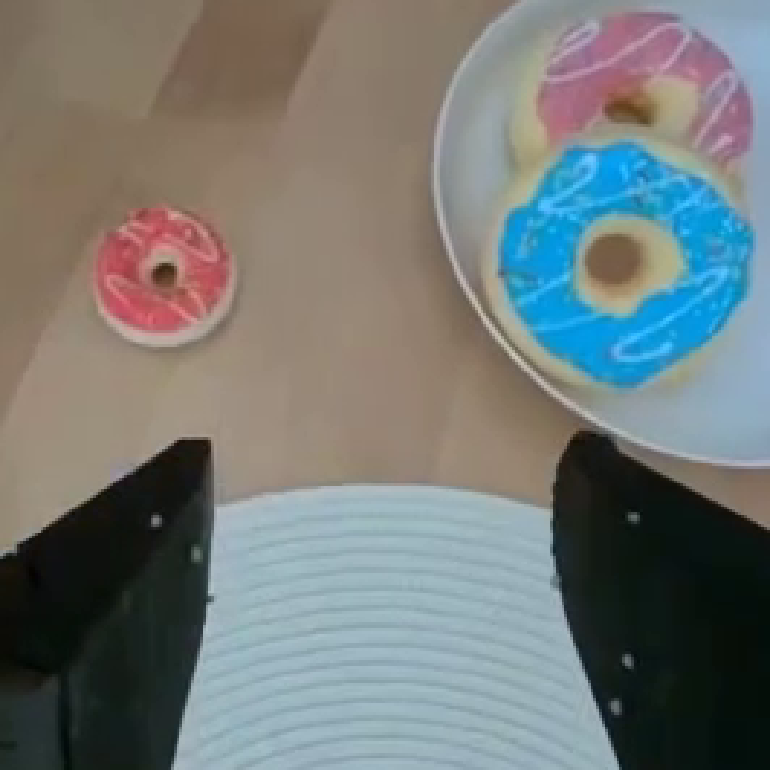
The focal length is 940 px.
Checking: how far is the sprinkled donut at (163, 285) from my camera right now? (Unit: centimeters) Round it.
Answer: 32 centimeters
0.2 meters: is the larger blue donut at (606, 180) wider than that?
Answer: no
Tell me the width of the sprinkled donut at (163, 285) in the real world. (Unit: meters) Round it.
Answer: 0.05 meters
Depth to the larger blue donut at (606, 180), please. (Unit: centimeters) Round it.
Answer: 29 centimeters
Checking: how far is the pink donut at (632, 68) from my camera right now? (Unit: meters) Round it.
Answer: 0.33 meters
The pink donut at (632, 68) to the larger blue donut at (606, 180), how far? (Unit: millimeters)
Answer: 67 millimeters
